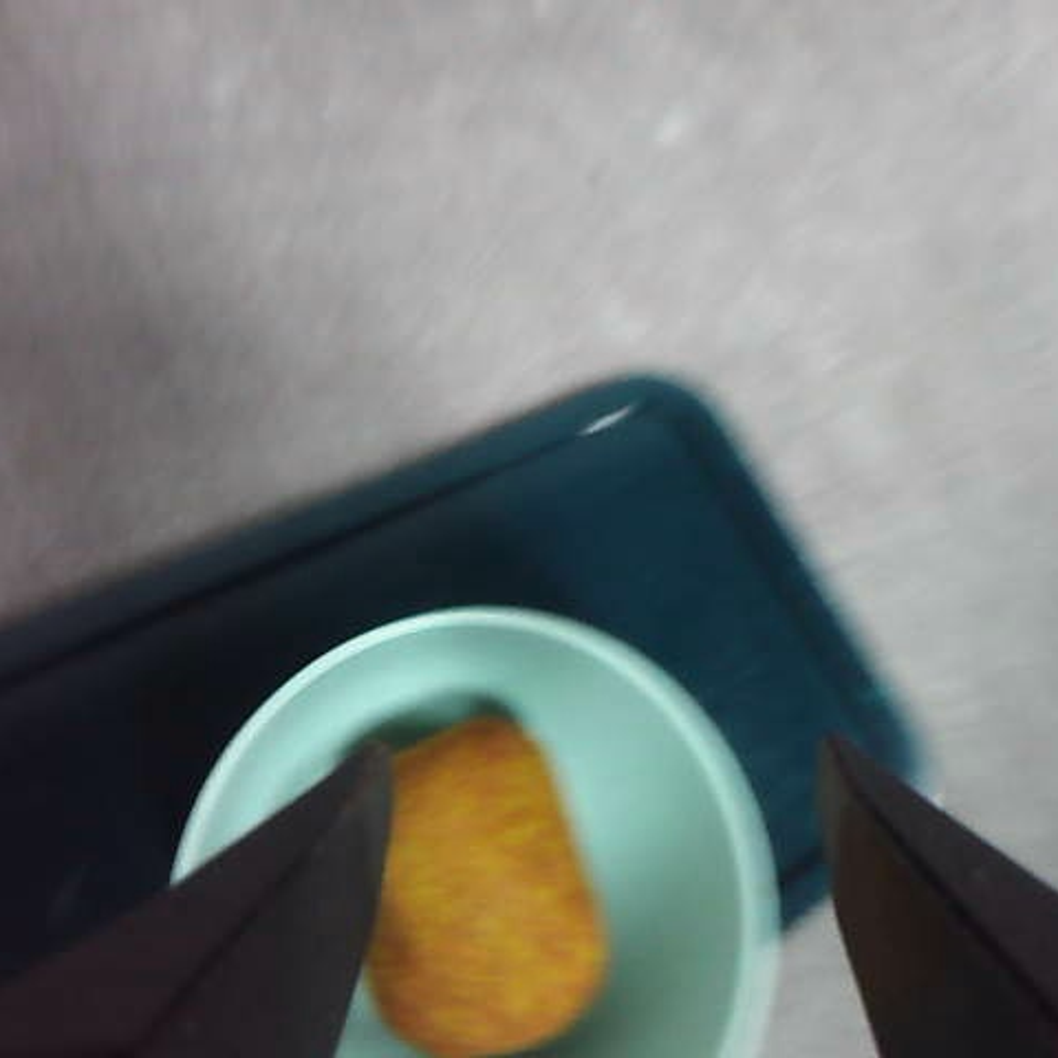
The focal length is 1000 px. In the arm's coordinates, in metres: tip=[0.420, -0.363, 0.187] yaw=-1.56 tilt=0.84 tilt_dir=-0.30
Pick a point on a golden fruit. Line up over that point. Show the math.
Golden fruit: pixel (483, 882)
Going straight down, the gripper lands at: (451, 868)
Error right in the picture ≈ 0.008 m
Error up in the picture ≈ -0.003 m
Picture right, in the arm's axes = (cos(yaw), sin(yaw)) = (cos(-1.56), sin(-1.56)) = (0.011, -1.000)
Picture up, in the arm's axes = (-sin(yaw), cos(yaw)) = (1.000, 0.011)
Move = error right × picture right + error up × picture up = 0.008 × (0.011, -1.000) + (-0.003) × (1.000, 0.011) = (-0.003, -0.008) m
Target = tip + move = (0.420, -0.363) + (-0.003, -0.008) = (0.417, -0.371) m
Length of the move = √((-0.003)² + (-0.008)²) = 0.009 m
Lined up already (within 0.02 m)? 0.009 < 0.02, so yes
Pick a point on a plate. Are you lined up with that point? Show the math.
Plate: pixel (724, 530)
Going straight down, the gripper lands at: (451, 868)
Error right in the picture ≈ 0.085 m
Error up in the picture ≈ 0.106 m
Picture right, in the arm's axes = (cos(yaw), sin(yaw)) = (cos(-1.56), sin(-1.56)) = (0.011, -1.000)
Picture up, in the arm's axes = (-sin(yaw), cos(yaw)) = (1.000, 0.011)
Move = error right × picture right + error up × picture up = 0.085 × (0.011, -1.000) + 0.106 × (1.000, 0.011) = (0.107, -0.084) m
Target = tip + move = (0.420, -0.363) + (0.107, -0.084) = (0.527, -0.447) m
Length of the move = √(0.107² + (-0.084)²) = 0.136 m
Lined up (within 0.02 m)? 0.136 ≥ 0.02, so no
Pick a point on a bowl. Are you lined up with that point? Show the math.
Bowl: pixel (710, 779)
Going straight down, the gripper lands at: (451, 868)
Error right in the picture ≈ 0.057 m
Error up in the picture ≈ 0.019 m
Picture right, in the arm's axes = (cos(yaw), sin(yaw)) = (cos(-1.56), sin(-1.56)) = (0.011, -1.000)
Picture up, in the arm's axes = (-sin(yaw), cos(yaw)) = (1.000, 0.011)
Move = error right × picture right + error up × picture up = 0.057 × (0.011, -1.000) + 0.019 × (1.000, 0.011) = (0.020, -0.057) m
Target = tip + move = (0.420, -0.363) + (0.020, -0.057) = (0.440, -0.420) m
Length of the move = √(0.020² + (-0.057)²) = 0.060 m
Lined up (within 0.02 m)? 0.060 ≥ 0.02, so no
